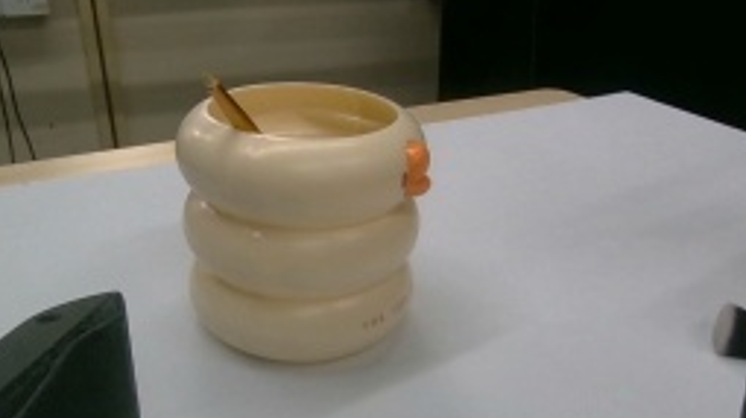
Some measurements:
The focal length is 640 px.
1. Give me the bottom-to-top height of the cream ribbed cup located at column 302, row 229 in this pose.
It's 3.9 in tall.
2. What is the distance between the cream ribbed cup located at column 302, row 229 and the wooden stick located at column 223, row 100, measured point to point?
That's roughly 2.1 in.
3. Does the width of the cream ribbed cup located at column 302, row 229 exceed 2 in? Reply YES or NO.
YES
